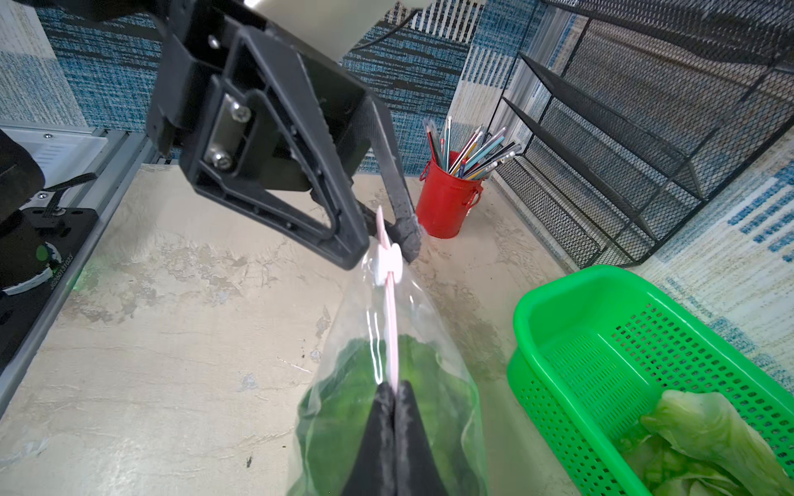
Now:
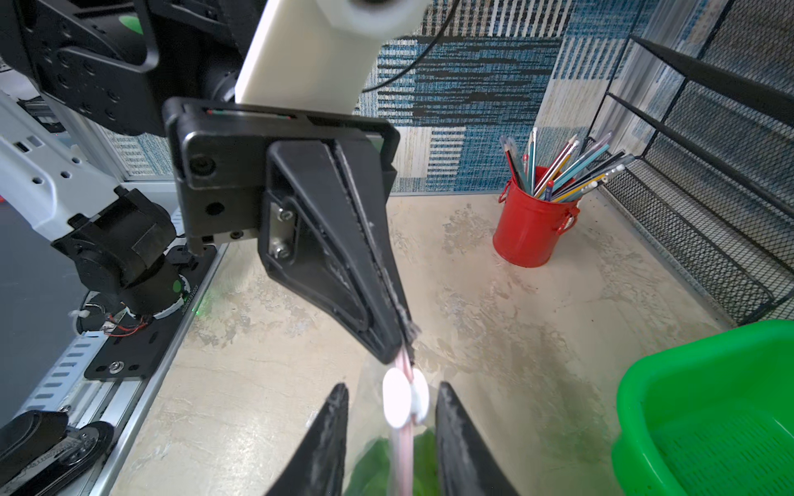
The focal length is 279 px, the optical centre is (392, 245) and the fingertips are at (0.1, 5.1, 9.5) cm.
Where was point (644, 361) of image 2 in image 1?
[529, 293]
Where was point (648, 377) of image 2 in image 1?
[532, 304]
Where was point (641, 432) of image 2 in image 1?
[528, 338]
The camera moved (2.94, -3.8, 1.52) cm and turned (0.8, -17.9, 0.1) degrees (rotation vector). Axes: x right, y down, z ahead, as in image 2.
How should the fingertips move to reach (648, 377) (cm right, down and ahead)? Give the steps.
Match in image 1: (532, 304)
Lens distortion: small
Corrected for the turn = (532, 304) rotated by (-0.8, 17.9, -0.1) degrees = (668, 323)
Shift in y = 323 − 377 = -54 px
Pixels from centre = 323 − 245 = 78 px
Depth = (focal length × move down − pixels from centre × move ahead) / shift = (279 × (-3.8) − 78 × 1.52) / (-54) = (-1060.2 − 118.56) / (-54) = -1178.76 / (-54) = 21.8 cm
Right of the camera ≈ 20.0 cm
Down from the camera ≈ 9.7 cm
From the fingertips = (right, down, depth) − fingertips = (20.0, 9.7, 21.8) − (0.1, 5.1, 9.5) = (19.9, 4.6, 12.3) cm
Between the fingers? no
